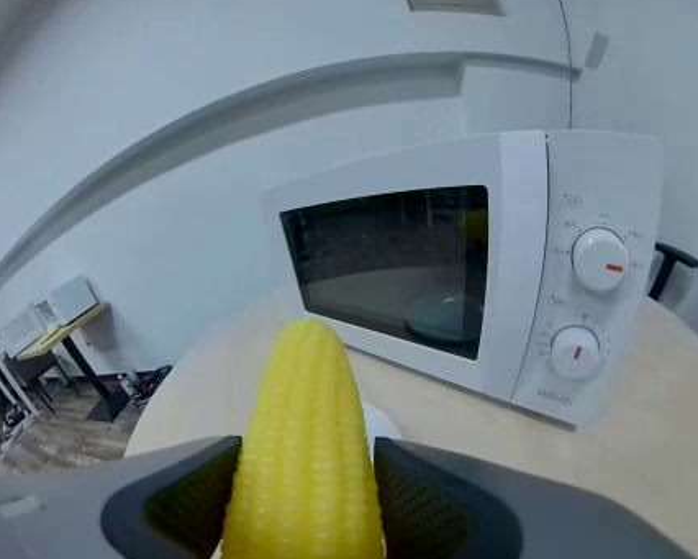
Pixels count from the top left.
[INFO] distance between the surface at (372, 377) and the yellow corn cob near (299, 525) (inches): 11.0
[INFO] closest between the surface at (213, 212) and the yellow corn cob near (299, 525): yellow corn cob near (299, 525)
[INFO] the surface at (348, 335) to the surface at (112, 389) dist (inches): 91.8
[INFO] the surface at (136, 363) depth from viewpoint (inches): 59.2
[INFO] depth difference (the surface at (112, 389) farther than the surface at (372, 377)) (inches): 41.1
